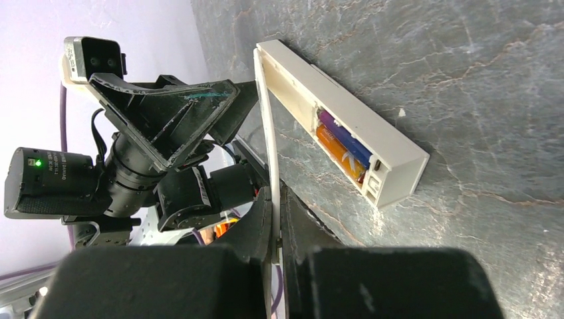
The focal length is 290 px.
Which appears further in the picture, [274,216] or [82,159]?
[82,159]

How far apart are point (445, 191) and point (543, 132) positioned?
0.045 meters

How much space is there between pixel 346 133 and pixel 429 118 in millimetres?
38

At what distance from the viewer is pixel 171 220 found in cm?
37.4

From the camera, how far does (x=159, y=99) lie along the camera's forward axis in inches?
9.21

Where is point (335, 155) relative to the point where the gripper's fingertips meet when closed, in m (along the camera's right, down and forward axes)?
(0.031, -0.020, 0.006)

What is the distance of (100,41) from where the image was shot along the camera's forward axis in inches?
10.65

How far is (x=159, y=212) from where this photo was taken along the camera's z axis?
397 millimetres

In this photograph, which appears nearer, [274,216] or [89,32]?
[274,216]

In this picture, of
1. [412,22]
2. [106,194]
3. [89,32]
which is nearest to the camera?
[412,22]

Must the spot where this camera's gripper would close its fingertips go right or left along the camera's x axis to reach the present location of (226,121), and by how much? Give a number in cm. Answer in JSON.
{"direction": "left", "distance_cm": 5.3}

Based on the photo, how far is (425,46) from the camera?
11.1 centimetres

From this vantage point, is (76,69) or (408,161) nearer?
(408,161)

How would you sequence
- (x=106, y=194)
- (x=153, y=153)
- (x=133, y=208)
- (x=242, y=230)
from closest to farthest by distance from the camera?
(x=242, y=230), (x=153, y=153), (x=106, y=194), (x=133, y=208)

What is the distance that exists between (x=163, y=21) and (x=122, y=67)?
35.2 cm

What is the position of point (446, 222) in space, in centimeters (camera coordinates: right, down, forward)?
(7.4, 2.8, 12.7)

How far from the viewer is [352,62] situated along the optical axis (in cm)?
15.4

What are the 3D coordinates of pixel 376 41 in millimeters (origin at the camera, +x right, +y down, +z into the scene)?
(45, -56, 134)

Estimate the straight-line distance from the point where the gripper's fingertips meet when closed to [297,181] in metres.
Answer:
0.143

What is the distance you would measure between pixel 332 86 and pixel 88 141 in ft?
2.052

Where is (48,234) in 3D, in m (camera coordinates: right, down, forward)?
(-0.534, 0.173, 0.656)

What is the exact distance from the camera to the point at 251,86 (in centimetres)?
27.3

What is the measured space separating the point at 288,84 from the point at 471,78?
0.108 metres

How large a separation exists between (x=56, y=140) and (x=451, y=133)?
2.329 ft

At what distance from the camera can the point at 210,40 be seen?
1.592ft

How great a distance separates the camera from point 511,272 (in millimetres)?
106

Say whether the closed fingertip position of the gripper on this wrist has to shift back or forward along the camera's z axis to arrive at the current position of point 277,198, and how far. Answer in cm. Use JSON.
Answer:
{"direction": "back", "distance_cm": 2.6}
